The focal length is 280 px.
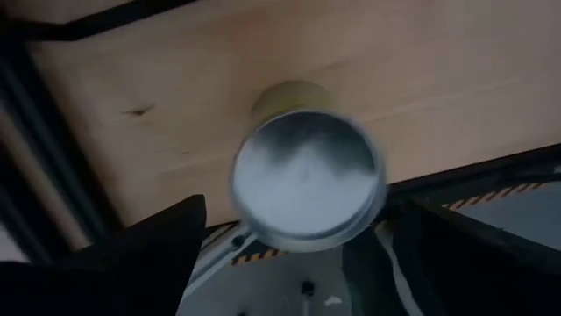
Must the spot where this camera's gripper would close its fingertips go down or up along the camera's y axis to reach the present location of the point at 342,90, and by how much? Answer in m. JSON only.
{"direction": "up", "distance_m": 0.070}

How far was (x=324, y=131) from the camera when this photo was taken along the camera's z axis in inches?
4.60

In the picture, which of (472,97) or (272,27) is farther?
(472,97)

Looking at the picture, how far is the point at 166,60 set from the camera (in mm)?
196

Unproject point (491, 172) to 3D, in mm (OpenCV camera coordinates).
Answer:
(174, 10, 234)

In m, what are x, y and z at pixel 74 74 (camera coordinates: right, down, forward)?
(-0.147, -0.061, 0.198)

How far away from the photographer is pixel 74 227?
0.238 metres

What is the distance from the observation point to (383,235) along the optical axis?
0.847 feet

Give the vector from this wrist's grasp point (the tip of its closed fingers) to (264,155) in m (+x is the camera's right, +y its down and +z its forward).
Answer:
(-0.018, -0.021, 0.011)

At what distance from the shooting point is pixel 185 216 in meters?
0.086

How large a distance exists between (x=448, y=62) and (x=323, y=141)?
145 millimetres

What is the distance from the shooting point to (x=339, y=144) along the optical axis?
11.9 centimetres

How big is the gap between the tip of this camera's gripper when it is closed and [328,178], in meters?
0.021

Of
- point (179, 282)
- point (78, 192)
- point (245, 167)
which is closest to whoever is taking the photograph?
point (179, 282)

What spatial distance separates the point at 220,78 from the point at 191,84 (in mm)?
21

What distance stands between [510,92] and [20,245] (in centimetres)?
39.8

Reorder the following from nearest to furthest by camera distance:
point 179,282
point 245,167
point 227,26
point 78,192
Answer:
point 179,282 < point 245,167 < point 227,26 < point 78,192

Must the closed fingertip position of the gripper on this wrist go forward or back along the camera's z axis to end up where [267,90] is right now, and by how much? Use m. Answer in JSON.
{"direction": "forward", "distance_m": 0.097}

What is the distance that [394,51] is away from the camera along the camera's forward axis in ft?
0.648

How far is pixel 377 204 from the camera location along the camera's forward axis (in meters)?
0.129

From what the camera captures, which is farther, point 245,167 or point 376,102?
point 376,102

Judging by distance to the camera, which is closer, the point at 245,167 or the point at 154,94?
the point at 245,167

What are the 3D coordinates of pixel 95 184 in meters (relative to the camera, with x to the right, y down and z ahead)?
(-0.149, 0.019, 0.225)

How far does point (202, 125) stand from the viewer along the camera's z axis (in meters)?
0.215

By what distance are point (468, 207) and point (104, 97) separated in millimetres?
306

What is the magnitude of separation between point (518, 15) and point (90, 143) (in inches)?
12.64

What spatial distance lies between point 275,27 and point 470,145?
0.582 feet
